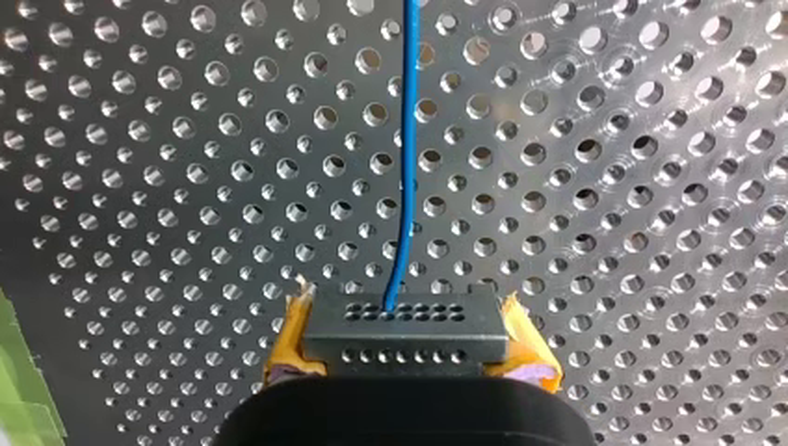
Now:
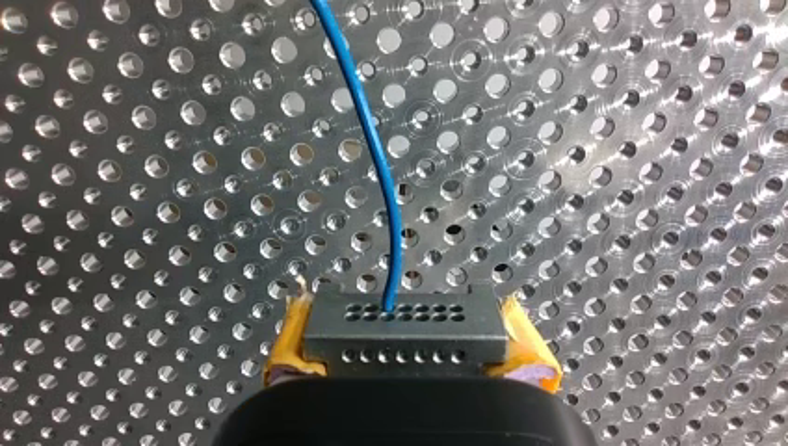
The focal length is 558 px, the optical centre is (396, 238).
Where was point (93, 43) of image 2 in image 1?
out of view
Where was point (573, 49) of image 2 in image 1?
out of view
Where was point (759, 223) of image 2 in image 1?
out of view
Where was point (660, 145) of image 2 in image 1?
out of view
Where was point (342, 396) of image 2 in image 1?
on the gripper
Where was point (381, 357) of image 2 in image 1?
moved
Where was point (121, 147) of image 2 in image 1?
out of view
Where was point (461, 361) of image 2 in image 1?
moved
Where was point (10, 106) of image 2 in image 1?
out of view
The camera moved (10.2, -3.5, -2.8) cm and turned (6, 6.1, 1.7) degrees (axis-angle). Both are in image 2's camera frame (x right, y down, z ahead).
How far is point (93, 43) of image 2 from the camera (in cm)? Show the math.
Match in image 1: out of view, so can't triangulate
Depth by eye ≈ 21.4 cm
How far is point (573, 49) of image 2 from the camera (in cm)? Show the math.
Match in image 1: out of view, so can't triangulate
Depth by eye ≈ 21.1 cm
